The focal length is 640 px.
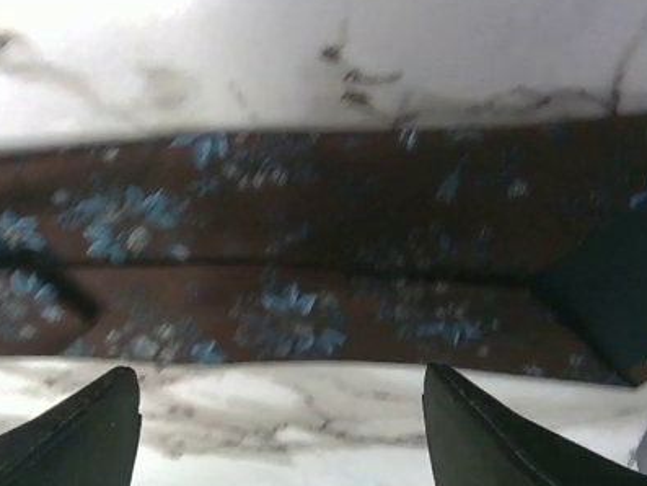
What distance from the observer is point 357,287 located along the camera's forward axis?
0.147 metres

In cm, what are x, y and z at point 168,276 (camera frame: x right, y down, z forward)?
(-3.8, 0.8, 15.5)

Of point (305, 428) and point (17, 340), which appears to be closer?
point (17, 340)

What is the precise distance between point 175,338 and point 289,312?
0.034 metres

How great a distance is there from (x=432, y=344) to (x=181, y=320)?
6.4 cm

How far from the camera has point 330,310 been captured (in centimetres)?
15.2

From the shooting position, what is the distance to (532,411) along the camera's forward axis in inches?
7.33

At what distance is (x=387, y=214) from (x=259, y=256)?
0.111ft

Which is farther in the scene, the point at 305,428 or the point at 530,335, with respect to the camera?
the point at 305,428

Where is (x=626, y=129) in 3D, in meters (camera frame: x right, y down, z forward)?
(0.054, -0.020, 0.117)

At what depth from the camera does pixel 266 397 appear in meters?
0.196

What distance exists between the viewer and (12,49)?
0.128 m

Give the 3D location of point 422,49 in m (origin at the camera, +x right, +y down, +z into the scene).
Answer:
(0.018, -0.035, 0.120)

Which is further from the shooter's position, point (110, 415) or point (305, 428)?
point (305, 428)

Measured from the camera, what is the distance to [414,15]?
11.6 centimetres

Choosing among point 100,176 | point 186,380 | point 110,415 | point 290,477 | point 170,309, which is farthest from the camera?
point 290,477

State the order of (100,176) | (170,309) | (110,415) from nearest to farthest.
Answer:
1. (110,415)
2. (100,176)
3. (170,309)

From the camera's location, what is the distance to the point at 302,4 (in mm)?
117

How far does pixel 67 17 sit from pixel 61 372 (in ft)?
0.391

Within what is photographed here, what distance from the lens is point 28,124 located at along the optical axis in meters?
0.139

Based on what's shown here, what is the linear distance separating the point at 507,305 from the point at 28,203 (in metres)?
0.111

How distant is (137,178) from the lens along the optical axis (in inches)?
5.54

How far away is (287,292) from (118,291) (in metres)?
0.044
